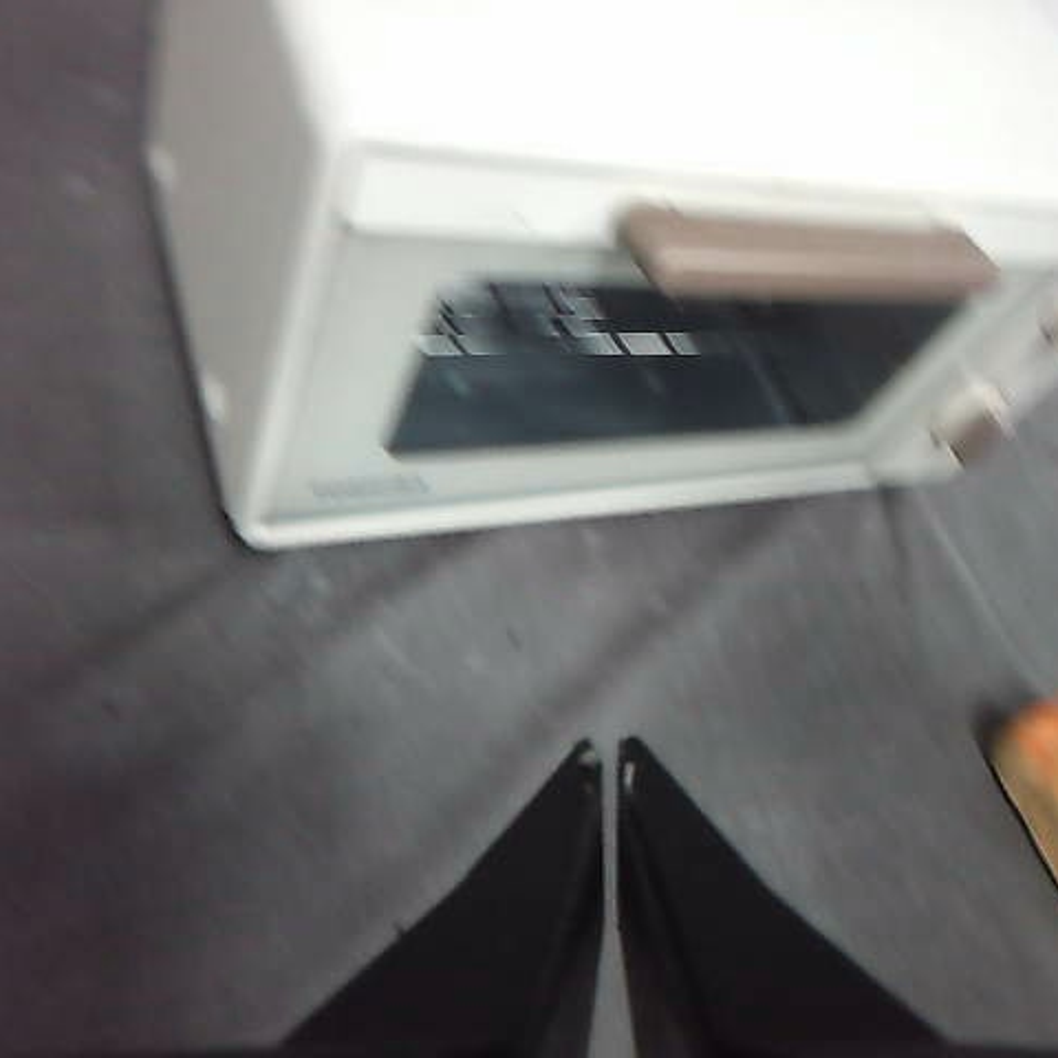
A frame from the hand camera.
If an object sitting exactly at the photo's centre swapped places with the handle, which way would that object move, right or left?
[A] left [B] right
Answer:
B
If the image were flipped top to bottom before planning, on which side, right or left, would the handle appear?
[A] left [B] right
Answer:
B
